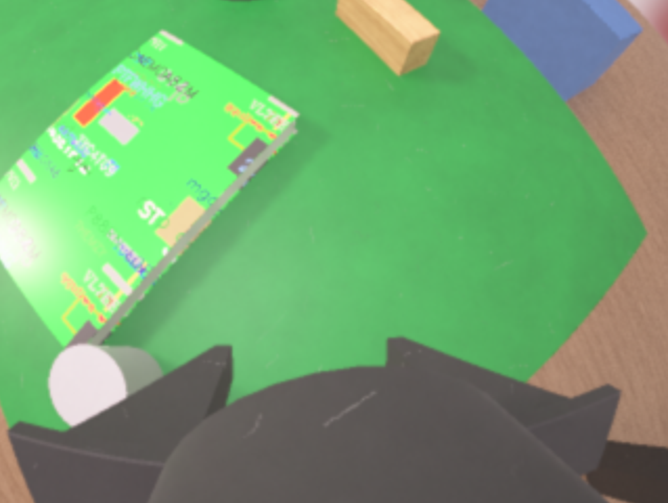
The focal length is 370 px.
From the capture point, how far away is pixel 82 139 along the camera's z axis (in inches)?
8.41

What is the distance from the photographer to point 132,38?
26.7 cm

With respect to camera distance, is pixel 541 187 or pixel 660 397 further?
pixel 660 397

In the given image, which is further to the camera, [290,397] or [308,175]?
[308,175]

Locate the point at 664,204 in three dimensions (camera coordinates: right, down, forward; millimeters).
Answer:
(1993, -210, 1601)

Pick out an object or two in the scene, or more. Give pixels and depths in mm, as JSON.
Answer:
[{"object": "block", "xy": [386, 24], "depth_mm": 260}, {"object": "cylinder", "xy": [99, 378], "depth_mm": 145}, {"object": "book", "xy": [128, 185], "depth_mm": 211}]

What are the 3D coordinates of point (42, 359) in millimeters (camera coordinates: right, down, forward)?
(-195, 81, 192)

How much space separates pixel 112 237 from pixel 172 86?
0.394 feet

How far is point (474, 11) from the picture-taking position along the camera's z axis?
34.0 centimetres

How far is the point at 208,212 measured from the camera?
0.739 ft

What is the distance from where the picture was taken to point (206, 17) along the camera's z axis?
0.284 m

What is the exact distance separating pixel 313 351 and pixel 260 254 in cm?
7.0

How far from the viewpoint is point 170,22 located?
0.911 feet

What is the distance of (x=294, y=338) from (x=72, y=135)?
215 mm

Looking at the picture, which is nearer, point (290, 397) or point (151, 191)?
point (290, 397)

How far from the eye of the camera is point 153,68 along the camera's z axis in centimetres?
23.7

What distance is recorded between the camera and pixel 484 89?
1.000 ft

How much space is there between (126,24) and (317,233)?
280 millimetres
